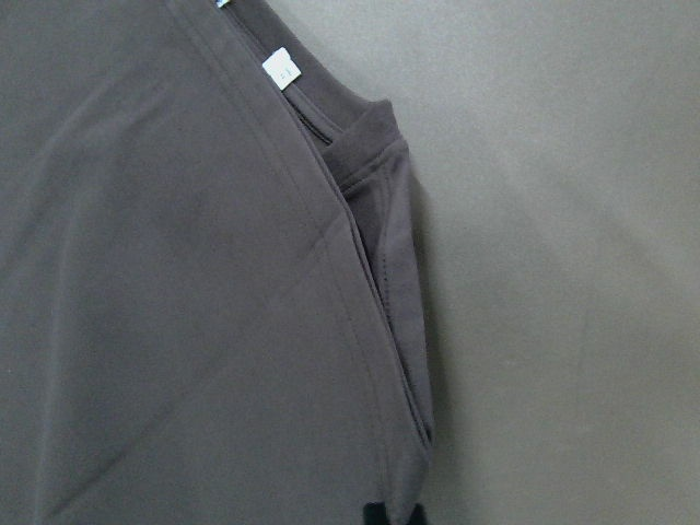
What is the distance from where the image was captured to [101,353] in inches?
10.30

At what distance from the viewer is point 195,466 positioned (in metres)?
0.238

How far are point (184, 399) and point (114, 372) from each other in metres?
0.045

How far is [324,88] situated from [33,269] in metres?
0.193

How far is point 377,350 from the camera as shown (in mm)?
204

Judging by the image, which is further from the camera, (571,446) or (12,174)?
(12,174)

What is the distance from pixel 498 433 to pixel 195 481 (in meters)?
0.142

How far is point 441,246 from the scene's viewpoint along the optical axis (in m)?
0.208

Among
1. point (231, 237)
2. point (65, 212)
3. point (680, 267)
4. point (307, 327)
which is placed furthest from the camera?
point (65, 212)

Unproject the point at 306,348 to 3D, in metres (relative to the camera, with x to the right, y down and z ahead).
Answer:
(-0.019, 0.038, 0.220)

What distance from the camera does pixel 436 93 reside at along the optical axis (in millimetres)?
214

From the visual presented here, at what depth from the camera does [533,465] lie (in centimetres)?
19.2

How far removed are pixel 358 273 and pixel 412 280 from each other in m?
0.024

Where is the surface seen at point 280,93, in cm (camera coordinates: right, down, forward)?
(-3.3, -7.8, 23.5)

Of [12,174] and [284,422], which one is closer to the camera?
[284,422]

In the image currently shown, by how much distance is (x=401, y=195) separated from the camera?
21.1 cm

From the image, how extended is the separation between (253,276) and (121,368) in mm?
88

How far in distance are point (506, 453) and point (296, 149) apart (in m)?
0.155

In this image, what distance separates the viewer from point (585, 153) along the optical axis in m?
0.196

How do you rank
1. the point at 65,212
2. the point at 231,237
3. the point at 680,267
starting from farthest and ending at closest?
the point at 65,212 → the point at 231,237 → the point at 680,267

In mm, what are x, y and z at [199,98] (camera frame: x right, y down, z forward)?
(-76, -81, 253)

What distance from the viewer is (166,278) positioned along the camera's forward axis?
0.254 metres

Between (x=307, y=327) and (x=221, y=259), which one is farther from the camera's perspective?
(x=221, y=259)
